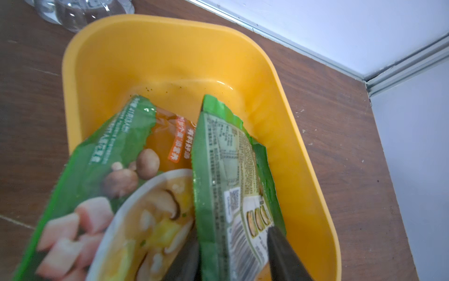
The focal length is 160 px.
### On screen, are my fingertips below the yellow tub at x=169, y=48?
yes

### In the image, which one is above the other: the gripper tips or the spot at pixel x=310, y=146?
the spot at pixel x=310, y=146

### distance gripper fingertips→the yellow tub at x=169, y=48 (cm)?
roughly 16.3 cm

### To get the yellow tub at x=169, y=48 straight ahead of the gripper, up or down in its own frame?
up

